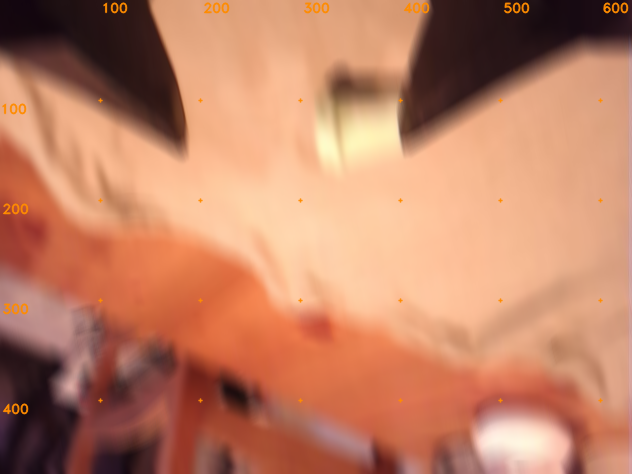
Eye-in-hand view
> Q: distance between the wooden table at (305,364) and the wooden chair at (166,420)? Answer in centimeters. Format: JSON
{"value_cm": 17.9}
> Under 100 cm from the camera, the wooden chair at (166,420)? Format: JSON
{"value": true}
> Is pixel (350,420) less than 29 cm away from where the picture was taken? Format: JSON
{"value": false}
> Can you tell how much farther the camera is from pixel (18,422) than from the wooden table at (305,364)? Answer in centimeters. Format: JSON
{"value_cm": 194.0}
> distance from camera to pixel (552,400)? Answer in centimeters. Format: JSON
{"value_cm": 38.0}
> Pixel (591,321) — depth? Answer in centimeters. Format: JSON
{"value_cm": 28.0}
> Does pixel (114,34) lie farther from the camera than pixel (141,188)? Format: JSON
{"value": false}
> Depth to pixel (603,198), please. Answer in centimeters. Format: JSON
{"value_cm": 22.0}
